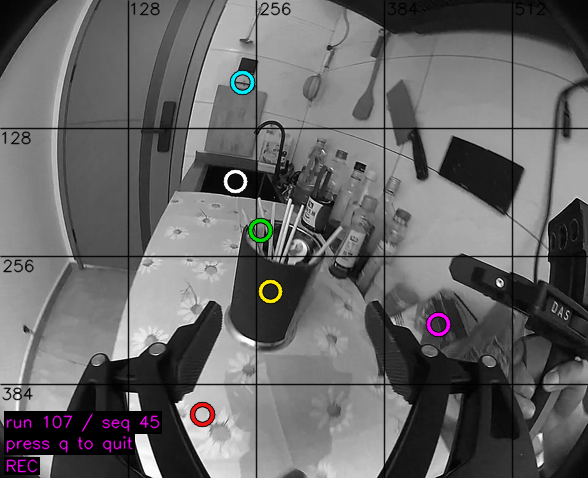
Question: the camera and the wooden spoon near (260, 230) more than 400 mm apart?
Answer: no

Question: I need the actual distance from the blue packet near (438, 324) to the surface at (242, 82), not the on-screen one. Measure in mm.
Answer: 1219 mm

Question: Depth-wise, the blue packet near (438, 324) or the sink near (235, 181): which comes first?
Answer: the blue packet

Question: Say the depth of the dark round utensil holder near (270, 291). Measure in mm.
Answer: 257 mm

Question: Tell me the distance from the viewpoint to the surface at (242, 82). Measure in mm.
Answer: 898 mm

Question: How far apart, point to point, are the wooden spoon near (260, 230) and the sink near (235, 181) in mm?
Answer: 905 mm

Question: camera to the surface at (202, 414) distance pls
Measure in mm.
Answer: 201 mm

